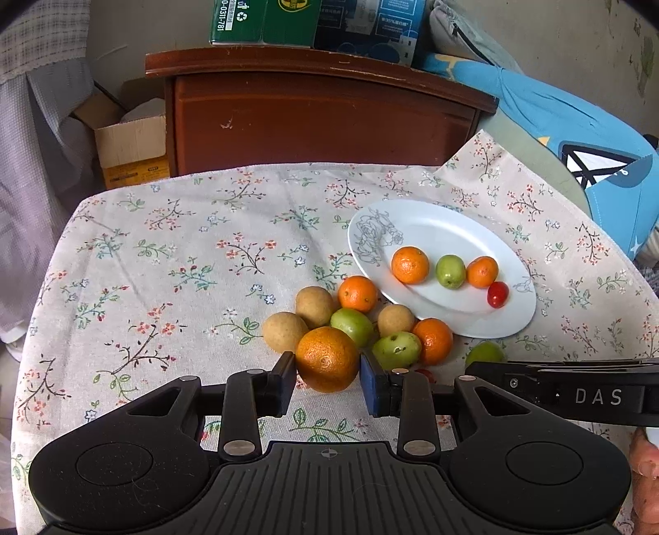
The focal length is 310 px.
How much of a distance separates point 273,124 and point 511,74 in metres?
0.389

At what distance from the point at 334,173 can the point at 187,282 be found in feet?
0.808

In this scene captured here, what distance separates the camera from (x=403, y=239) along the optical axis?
313 mm

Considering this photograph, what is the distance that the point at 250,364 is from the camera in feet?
0.625

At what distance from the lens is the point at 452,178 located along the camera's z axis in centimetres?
45.5

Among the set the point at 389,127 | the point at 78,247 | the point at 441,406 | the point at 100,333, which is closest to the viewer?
the point at 441,406

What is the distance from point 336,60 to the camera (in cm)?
28.2

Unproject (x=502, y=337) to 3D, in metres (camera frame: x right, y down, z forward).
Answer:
(0.140, 0.043, 0.220)

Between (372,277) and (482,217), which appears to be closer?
(372,277)

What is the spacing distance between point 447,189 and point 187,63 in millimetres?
388

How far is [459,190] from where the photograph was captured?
43.7cm

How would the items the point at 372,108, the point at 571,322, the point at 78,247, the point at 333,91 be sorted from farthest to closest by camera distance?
the point at 372,108
the point at 333,91
the point at 571,322
the point at 78,247

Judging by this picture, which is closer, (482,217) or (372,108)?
(372,108)

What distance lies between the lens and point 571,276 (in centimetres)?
30.9

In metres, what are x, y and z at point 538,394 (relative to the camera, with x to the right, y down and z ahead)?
(0.093, 0.049, 0.108)

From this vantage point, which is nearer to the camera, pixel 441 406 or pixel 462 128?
pixel 441 406

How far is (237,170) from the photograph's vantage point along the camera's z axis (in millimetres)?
358

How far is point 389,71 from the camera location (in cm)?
30.9

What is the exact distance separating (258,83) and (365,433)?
355 millimetres

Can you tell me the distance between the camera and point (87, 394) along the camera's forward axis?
143 mm

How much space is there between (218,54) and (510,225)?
1.434 feet

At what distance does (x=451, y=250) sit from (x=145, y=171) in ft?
1.595

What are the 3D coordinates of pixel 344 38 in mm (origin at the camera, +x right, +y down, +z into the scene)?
(28, -480, 458)
